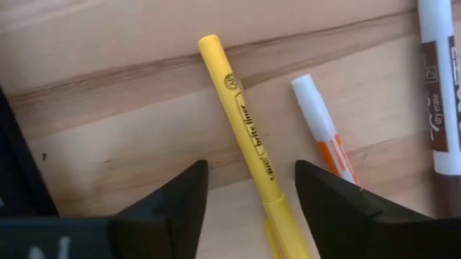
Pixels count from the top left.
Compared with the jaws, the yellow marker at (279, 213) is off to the right.
